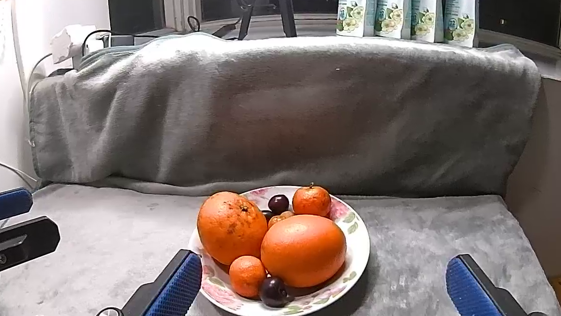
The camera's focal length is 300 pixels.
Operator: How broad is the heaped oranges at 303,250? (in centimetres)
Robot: I'd put it at 7 centimetres.
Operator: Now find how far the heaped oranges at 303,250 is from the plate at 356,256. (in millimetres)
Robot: It's about 60 millimetres.
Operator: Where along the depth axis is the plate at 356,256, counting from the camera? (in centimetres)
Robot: I'd say 27 centimetres.
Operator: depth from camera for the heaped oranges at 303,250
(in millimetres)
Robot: I'd estimate 233 millimetres.
